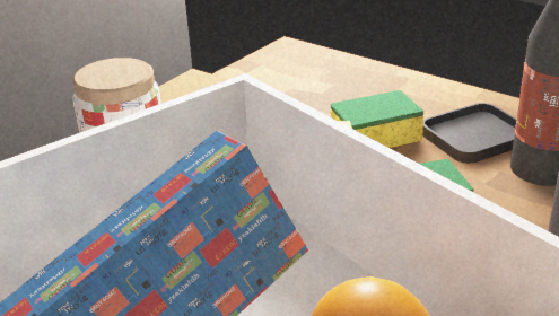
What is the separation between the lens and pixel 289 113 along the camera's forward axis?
23.20 inches

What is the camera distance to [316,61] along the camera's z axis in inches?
37.26

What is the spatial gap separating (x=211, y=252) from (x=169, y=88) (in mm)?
461

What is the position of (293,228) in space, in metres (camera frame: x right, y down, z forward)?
(0.008, 0.043, 0.435)

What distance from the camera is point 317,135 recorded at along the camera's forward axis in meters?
0.569

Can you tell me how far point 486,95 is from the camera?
2.773ft

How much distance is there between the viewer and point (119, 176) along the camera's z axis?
1.919 ft

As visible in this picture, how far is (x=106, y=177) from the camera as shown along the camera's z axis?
22.75 inches

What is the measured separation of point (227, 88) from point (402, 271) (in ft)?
0.707

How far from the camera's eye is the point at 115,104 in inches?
24.62

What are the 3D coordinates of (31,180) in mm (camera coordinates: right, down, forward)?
(-184, 16, 536)

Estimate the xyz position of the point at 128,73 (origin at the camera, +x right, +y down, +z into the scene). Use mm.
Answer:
(-136, -76, 642)

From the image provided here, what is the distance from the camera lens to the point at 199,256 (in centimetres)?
40.4

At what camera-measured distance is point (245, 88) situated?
0.630 m
